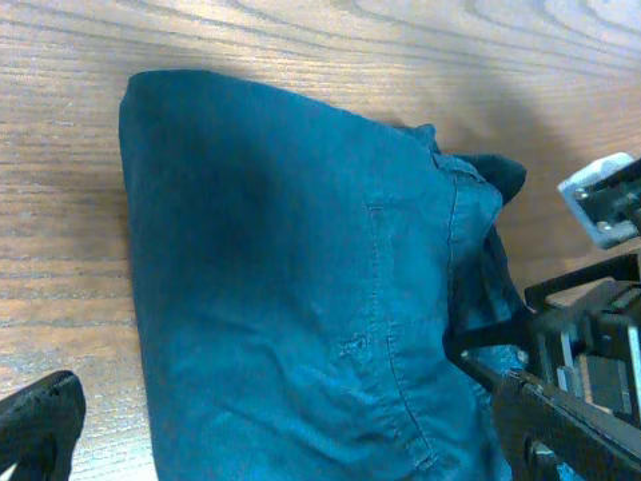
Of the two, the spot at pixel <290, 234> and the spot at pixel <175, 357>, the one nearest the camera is the spot at pixel <175, 357>.
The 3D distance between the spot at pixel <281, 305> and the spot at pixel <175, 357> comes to 6.8 centimetres.
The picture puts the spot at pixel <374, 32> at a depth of 35.4 centimetres.
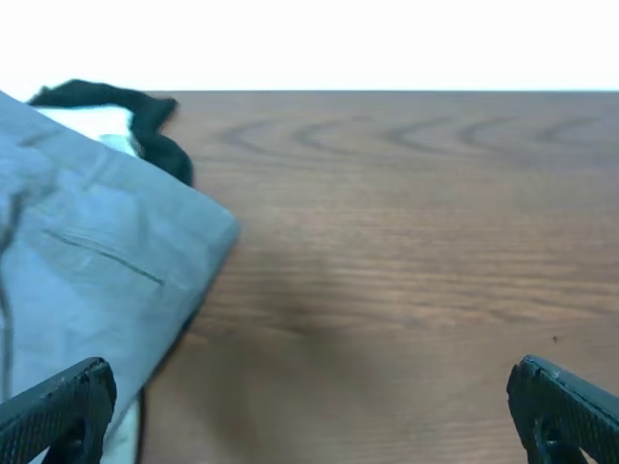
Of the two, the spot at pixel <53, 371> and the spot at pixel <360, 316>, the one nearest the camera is the spot at pixel <53, 371>.
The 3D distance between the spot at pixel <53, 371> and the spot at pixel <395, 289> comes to 26.6 centimetres.
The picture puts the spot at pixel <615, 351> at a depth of 34.7 centimetres.
